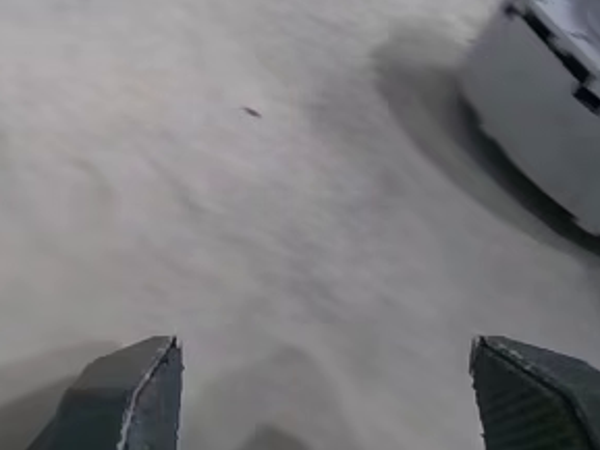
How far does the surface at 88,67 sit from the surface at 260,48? Around 51mm, point to point.
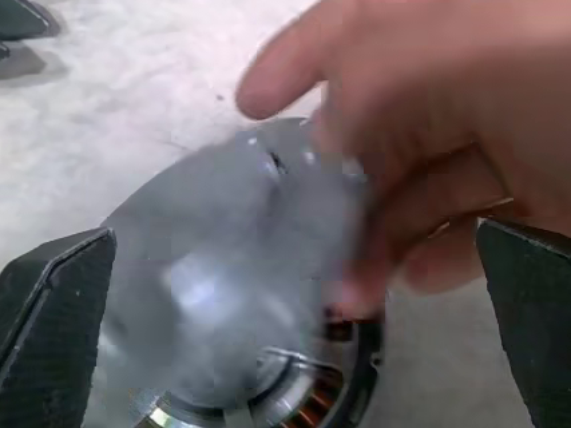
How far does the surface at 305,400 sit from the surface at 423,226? Around 58mm, point to point.
